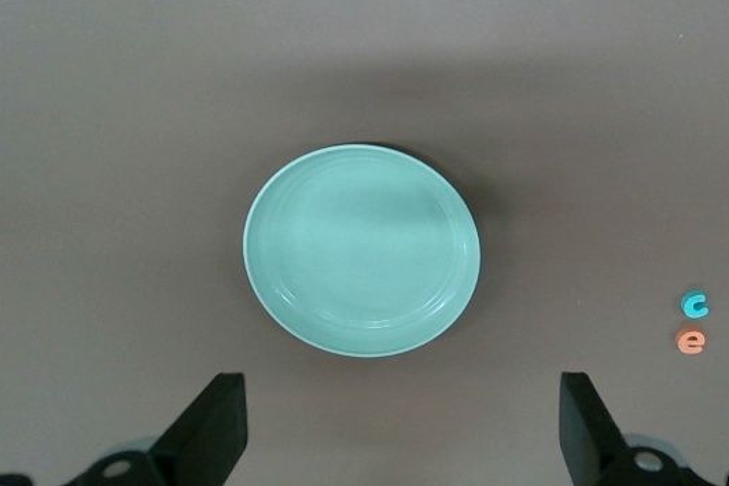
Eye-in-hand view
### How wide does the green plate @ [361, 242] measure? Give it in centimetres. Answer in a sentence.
Measured across, the green plate @ [361, 242] comes to 19.7 cm.

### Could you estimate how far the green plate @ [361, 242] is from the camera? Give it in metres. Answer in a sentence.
The green plate @ [361, 242] appears at a camera distance of 0.465 m.

